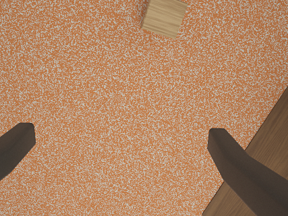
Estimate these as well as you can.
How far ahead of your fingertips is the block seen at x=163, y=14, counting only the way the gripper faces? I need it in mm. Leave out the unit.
144
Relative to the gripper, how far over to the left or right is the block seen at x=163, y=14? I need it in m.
0.033 right
